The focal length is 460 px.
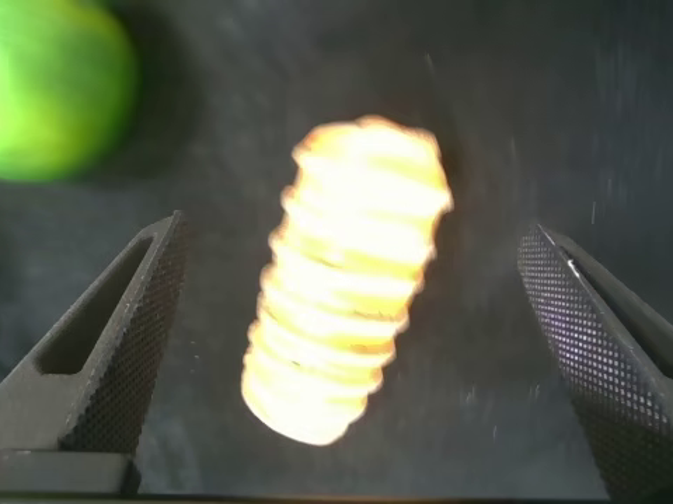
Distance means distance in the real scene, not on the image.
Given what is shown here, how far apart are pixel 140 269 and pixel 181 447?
0.194 metres

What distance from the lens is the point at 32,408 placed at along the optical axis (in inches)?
2.75

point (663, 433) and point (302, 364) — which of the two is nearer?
point (663, 433)

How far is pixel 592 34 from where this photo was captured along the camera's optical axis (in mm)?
165

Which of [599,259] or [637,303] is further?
[599,259]

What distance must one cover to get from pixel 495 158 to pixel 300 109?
0.264ft

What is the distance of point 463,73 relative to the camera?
0.174 meters

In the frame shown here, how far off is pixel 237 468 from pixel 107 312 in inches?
7.83

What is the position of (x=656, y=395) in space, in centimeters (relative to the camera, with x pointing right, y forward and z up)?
(5.1, 7.3, -2.3)

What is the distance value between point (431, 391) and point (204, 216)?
137 millimetres

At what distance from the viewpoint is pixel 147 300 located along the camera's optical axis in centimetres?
9.8

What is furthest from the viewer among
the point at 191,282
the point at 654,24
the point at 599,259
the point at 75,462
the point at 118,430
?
the point at 191,282

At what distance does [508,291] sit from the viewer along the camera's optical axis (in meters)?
0.202

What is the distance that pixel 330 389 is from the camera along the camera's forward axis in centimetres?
19.2

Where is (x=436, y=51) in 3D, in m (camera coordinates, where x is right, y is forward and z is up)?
(0.037, 0.173, 0.075)

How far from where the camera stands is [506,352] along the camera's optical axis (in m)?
0.212

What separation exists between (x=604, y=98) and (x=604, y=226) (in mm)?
50

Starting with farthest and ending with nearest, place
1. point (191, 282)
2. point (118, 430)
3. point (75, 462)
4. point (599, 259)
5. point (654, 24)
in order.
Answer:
point (191, 282) > point (599, 259) > point (654, 24) > point (118, 430) > point (75, 462)

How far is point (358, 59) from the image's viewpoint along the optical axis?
0.579 ft

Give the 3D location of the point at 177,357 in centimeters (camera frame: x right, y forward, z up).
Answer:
(-8.4, 23.6, -5.6)

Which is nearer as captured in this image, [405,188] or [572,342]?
[572,342]

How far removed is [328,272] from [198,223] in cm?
7.1

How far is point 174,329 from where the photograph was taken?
230 mm
